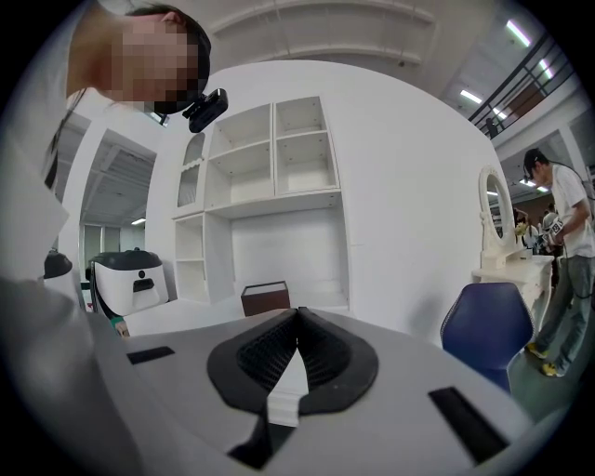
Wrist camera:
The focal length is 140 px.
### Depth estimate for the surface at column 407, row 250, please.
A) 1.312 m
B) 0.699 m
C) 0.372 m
B

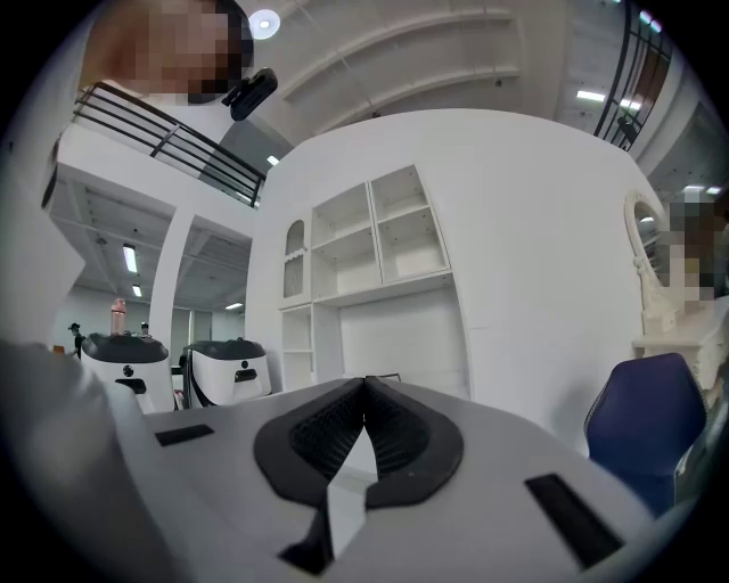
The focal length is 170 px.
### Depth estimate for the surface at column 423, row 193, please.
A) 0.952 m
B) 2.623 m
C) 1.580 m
A

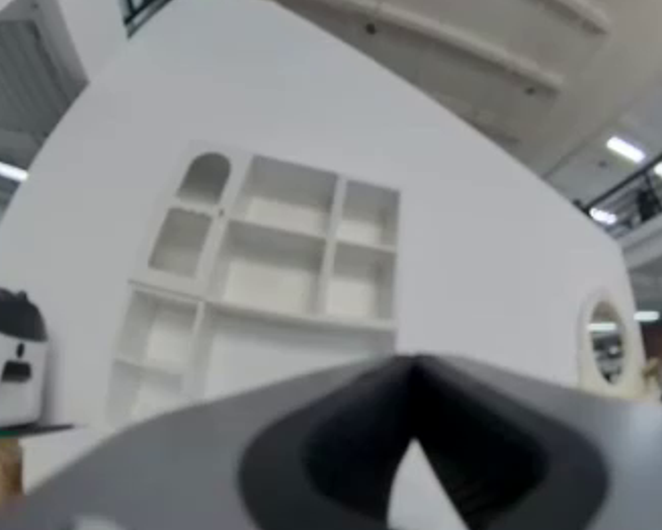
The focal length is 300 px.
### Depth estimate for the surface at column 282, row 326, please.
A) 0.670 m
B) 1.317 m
B

